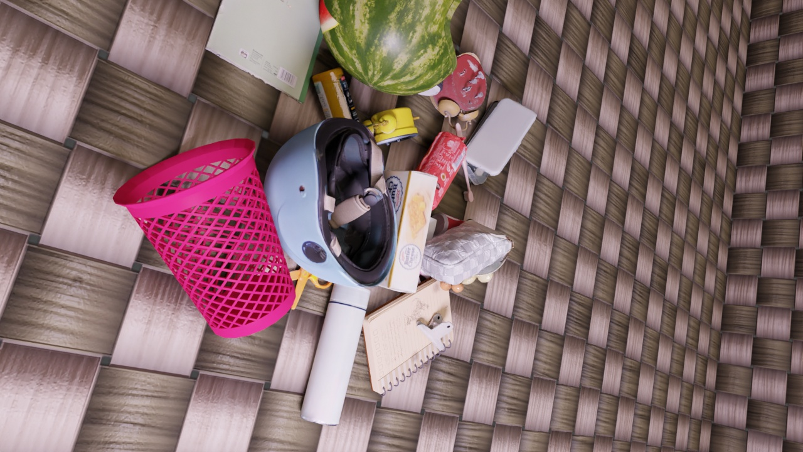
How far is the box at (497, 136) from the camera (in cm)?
125.9
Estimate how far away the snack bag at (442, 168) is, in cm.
113.3
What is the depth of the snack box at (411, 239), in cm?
101.6
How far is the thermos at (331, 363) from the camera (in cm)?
96.4
